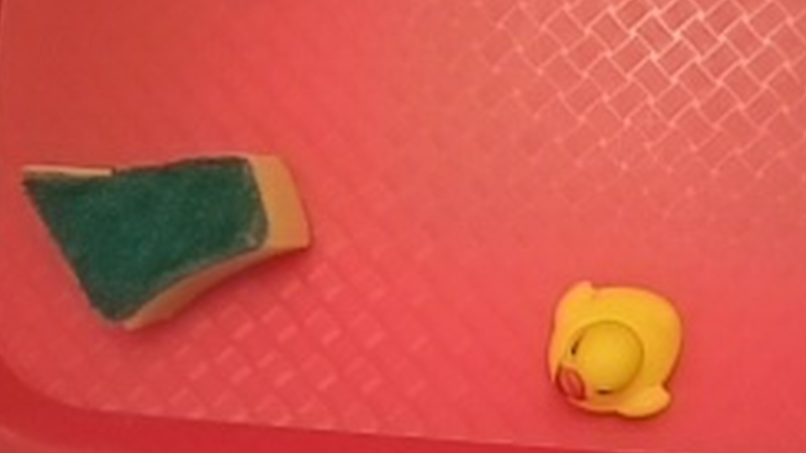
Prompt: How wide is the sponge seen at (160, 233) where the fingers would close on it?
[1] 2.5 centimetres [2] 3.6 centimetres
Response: 2

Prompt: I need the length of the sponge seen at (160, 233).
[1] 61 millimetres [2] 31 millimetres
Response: 1

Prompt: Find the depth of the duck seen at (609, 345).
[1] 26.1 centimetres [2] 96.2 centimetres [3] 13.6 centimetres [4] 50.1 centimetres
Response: 1

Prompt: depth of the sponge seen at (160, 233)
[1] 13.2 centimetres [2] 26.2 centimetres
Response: 2

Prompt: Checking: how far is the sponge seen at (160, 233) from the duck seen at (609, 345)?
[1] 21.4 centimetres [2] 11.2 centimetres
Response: 2

